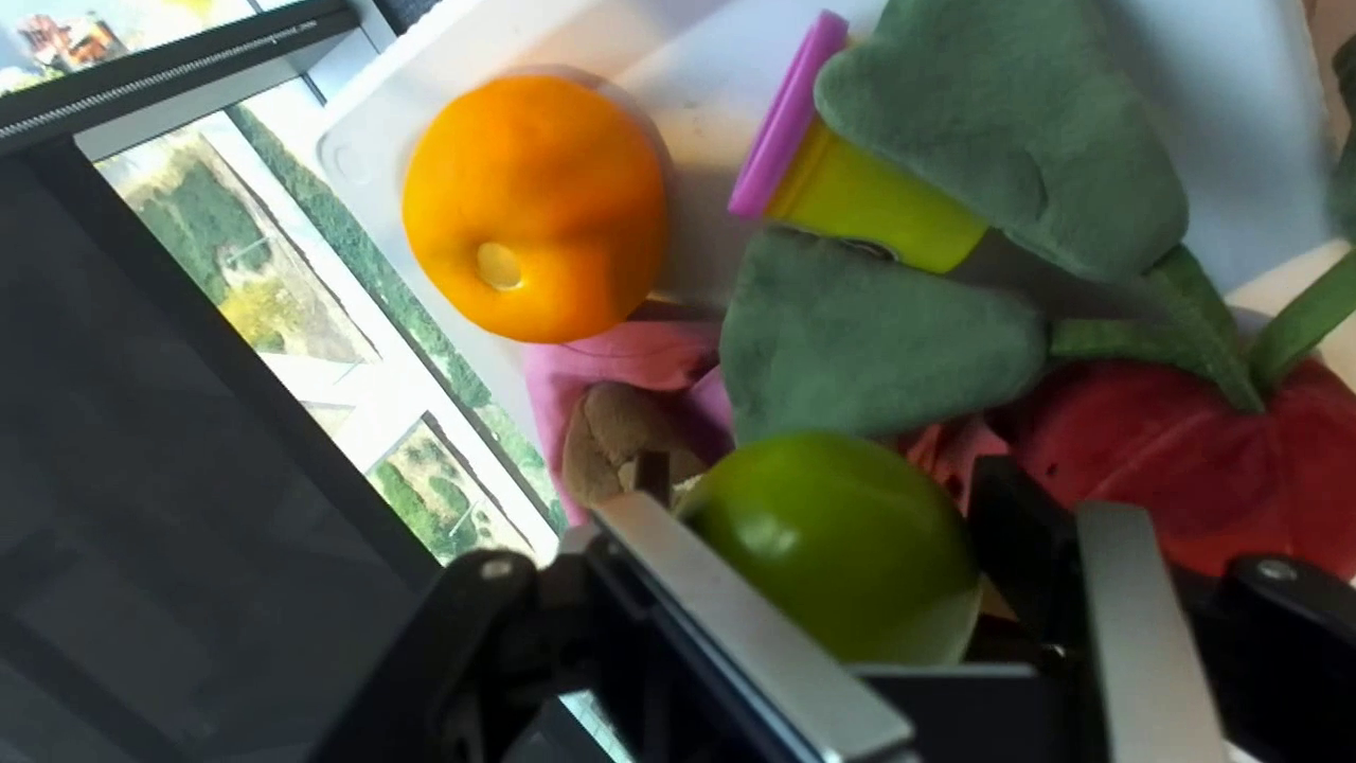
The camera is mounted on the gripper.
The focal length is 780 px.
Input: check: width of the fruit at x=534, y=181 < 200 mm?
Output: yes
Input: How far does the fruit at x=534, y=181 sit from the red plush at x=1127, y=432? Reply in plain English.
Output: It's about 156 mm.
